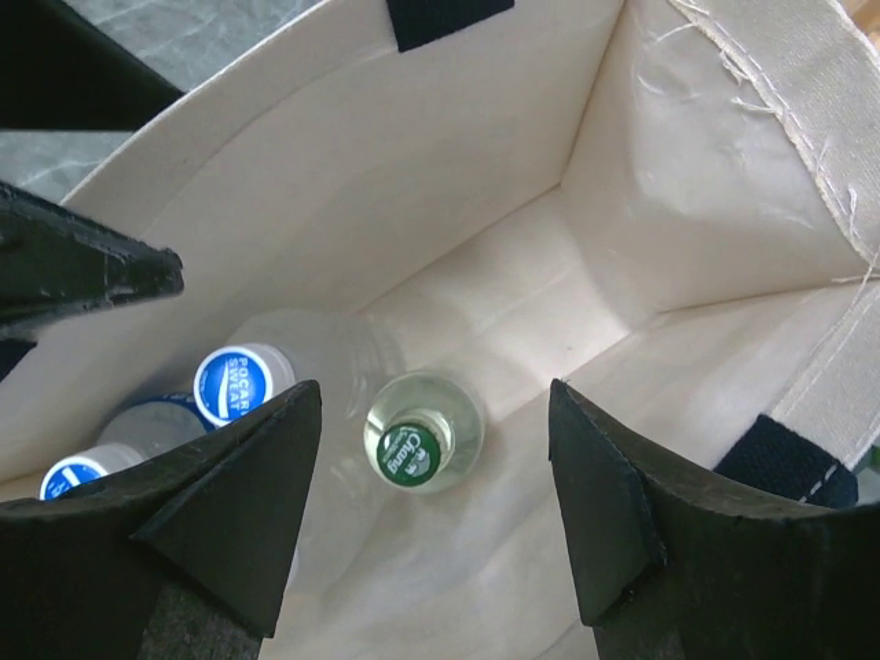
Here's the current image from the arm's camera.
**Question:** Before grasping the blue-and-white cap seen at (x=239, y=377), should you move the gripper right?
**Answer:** No

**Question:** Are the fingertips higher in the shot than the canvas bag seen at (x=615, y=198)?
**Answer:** No

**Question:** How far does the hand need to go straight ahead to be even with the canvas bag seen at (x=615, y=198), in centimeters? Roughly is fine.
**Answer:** 15 centimeters

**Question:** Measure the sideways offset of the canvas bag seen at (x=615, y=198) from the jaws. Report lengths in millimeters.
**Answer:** Right 90 millimeters

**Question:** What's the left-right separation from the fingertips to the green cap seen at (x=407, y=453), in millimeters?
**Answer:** Left 13 millimeters

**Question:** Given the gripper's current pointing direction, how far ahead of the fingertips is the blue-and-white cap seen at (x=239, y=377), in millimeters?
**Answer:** 26 millimeters

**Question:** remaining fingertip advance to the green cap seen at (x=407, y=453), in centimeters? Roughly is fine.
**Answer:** 2 centimeters

